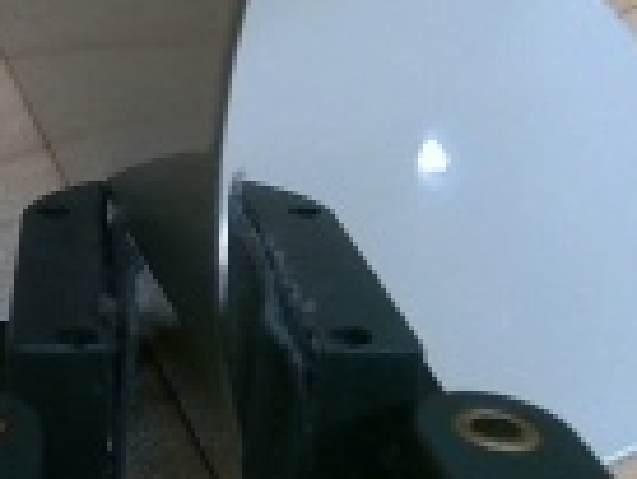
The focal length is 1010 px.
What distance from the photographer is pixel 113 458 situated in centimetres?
7.5

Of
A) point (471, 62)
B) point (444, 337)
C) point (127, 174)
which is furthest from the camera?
point (471, 62)

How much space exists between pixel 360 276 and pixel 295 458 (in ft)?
0.051

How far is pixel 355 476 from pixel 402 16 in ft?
0.273

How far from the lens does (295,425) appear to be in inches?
2.96

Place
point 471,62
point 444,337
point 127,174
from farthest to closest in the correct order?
point 471,62 → point 444,337 → point 127,174

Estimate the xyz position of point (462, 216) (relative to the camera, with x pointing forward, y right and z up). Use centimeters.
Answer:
(12.3, 1.6, 0.3)

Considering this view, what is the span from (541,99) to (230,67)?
7.7 centimetres

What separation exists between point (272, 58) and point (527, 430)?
2.87 inches

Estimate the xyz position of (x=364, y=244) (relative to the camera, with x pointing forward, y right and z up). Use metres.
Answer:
(0.117, 0.005, 0.000)

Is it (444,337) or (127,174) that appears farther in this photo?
(444,337)

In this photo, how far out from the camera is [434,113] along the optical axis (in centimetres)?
13.3

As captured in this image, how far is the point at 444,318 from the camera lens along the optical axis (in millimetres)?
113

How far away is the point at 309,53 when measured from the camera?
13.4 centimetres

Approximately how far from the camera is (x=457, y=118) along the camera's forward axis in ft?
0.437

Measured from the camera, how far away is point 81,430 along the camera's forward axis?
70mm

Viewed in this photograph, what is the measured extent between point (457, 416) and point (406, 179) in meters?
0.056

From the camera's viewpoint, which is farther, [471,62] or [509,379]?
[471,62]

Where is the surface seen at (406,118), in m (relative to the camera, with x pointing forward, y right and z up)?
(0.131, 0.010, 0.015)

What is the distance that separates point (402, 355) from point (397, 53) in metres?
0.072

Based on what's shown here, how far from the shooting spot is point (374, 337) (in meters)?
0.075

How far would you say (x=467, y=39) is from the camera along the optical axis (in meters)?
0.143
